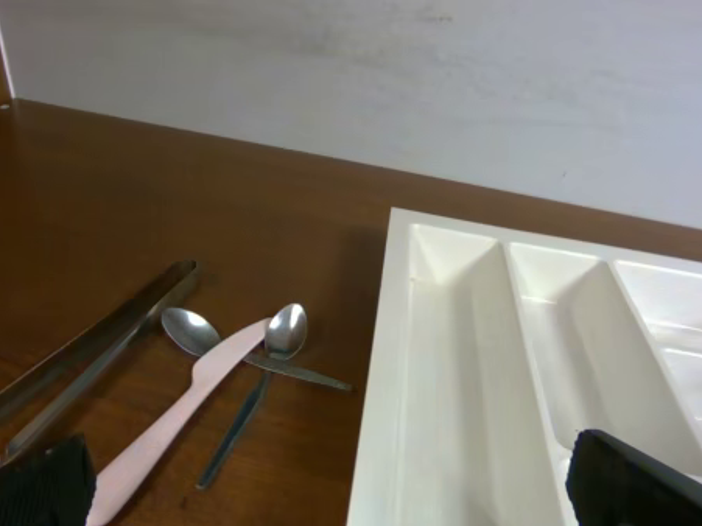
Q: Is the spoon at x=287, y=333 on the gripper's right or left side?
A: left
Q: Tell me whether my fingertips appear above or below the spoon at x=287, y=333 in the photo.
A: below
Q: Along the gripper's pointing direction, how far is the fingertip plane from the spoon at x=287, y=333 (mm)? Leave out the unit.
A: 211
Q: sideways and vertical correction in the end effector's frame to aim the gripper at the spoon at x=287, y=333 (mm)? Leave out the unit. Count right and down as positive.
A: [-31, 104]
